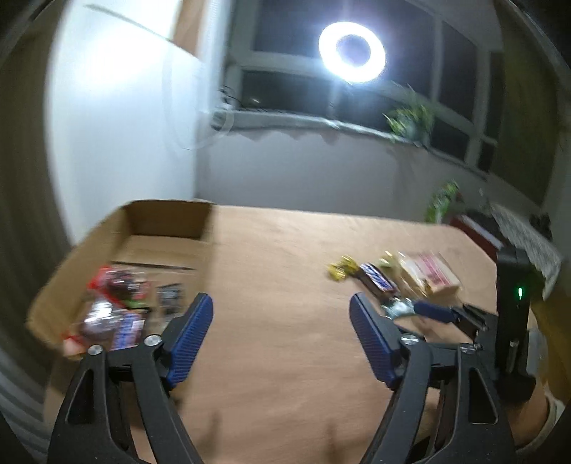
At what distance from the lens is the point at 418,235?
433 millimetres

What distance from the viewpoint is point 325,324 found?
0.728ft

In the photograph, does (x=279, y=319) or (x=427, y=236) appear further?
(x=427, y=236)

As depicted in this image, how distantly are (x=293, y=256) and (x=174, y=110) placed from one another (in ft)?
1.600

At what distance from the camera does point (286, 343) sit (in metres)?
0.198

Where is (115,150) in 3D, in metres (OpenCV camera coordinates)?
(-0.269, -0.142, 0.261)

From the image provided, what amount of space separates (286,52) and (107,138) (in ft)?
4.698

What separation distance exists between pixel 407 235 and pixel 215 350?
0.436 m

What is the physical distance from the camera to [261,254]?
319 mm

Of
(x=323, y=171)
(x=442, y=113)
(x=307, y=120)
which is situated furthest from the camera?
(x=442, y=113)

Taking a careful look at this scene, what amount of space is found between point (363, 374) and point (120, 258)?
34.0cm

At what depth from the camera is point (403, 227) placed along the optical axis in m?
0.457

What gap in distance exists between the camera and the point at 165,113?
0.412 meters

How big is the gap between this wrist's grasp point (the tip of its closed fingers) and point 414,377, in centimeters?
9.2

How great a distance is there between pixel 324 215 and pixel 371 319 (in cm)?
38.2

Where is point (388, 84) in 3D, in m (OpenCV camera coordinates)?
(0.768, -1.104, 1.149)

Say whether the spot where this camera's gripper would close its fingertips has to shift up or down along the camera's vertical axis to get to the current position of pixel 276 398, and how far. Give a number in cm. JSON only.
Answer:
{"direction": "down", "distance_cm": 10.0}

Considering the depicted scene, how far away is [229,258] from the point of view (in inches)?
11.81

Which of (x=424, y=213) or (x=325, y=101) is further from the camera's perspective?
(x=325, y=101)

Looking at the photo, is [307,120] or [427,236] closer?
[427,236]

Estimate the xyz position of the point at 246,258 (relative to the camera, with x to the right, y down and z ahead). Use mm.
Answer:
(-49, 29, 306)

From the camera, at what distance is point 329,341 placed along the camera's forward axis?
0.669 ft

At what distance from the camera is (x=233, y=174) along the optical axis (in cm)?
80.4

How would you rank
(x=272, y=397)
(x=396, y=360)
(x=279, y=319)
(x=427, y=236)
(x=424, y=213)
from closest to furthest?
1. (x=396, y=360)
2. (x=272, y=397)
3. (x=279, y=319)
4. (x=427, y=236)
5. (x=424, y=213)

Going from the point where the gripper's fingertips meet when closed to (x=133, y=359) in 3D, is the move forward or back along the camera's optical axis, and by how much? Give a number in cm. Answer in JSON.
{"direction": "back", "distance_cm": 7.3}

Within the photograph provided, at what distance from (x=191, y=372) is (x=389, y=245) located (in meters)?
0.379

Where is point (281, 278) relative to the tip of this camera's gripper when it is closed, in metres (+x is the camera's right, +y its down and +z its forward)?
(0.000, 0.017, 0.150)
